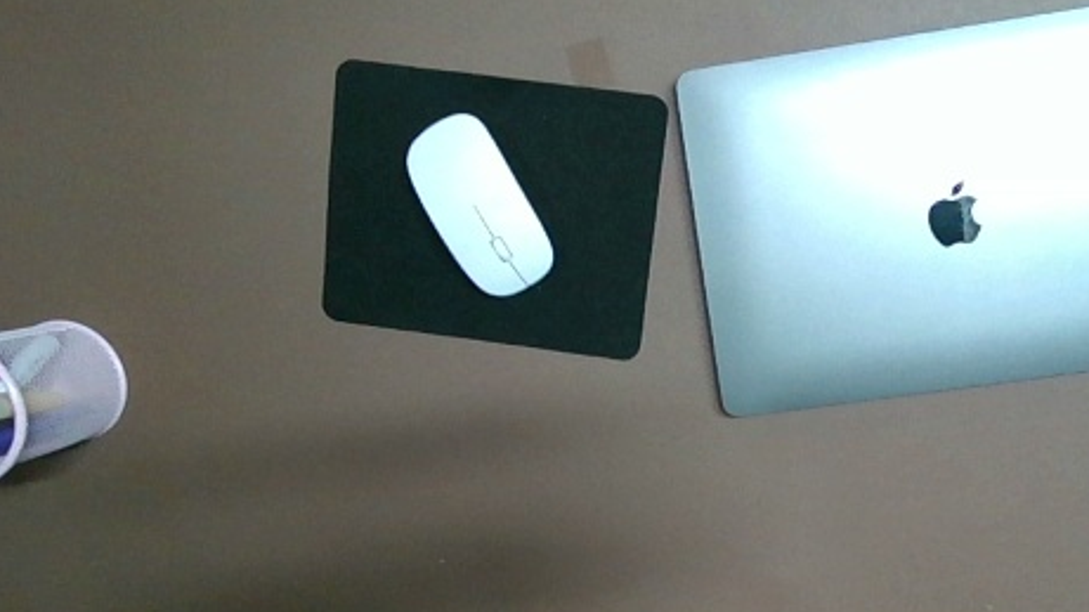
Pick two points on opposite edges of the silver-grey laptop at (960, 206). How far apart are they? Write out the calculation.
Physical span ≈ 20.9 cm
Edges: (936, 33), (986, 384)
Apparent span = sqrt((986 - 936)^2 + (384 - 33)^2) = 355 px
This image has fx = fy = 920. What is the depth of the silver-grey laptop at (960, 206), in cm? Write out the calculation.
Depth = focal length * physical span / apparent span = 920 * 20.9 / 355 = 54.2 cm
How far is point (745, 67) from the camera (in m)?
0.537
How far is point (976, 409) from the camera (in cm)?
56.9
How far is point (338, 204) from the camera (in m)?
0.574
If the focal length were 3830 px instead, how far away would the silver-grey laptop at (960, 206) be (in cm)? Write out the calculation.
Depth = focal length * physical span / apparent span = 3830 * 20.9 / 355 = 225.5 cm
